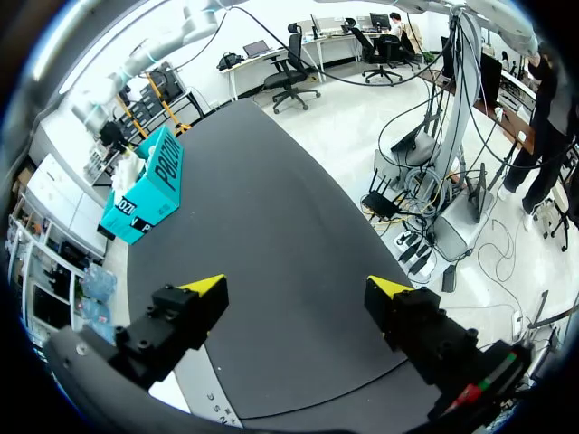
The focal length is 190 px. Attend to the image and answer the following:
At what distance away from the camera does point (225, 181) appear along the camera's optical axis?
512mm

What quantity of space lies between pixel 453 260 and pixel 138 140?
423.6cm

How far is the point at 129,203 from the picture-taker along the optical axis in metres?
0.403

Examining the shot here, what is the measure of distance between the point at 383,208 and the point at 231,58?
118.79 inches

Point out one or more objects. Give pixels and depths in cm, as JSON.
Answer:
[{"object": "box", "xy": [149, 185], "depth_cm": 40.9}]

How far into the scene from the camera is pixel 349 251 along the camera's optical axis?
0.321m

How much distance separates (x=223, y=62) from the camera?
2.092 metres

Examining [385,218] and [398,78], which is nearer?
[385,218]

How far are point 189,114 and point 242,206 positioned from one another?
10.670 feet

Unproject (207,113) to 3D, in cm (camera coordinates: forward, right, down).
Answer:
(279.2, -151.7, -175.3)

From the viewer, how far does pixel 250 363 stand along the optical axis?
0.250m

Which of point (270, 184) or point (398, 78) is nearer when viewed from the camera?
point (270, 184)

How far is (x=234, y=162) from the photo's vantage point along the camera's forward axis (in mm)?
549

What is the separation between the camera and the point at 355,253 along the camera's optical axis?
317 mm

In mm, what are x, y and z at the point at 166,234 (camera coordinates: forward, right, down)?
(469, -372, 64)

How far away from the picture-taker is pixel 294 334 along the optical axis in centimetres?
26.9

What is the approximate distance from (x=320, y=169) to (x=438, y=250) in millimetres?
839

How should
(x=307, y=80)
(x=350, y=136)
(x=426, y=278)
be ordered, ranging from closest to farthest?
(x=426, y=278), (x=350, y=136), (x=307, y=80)
